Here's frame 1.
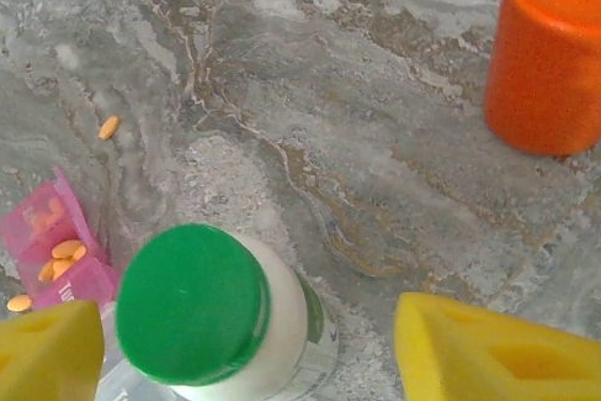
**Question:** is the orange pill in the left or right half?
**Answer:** left

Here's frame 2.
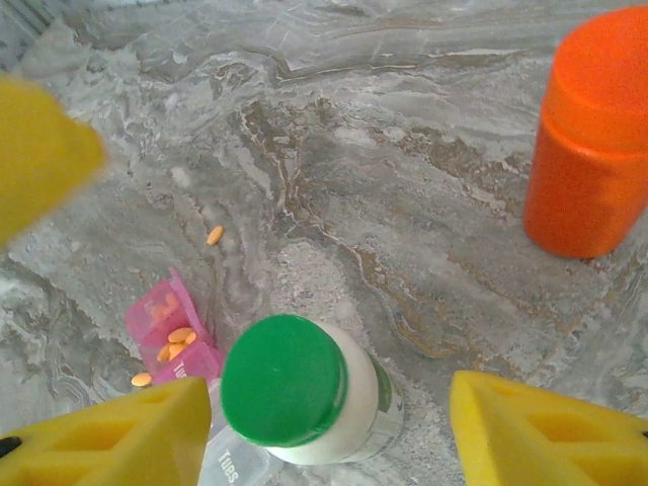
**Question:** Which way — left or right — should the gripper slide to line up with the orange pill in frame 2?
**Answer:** left

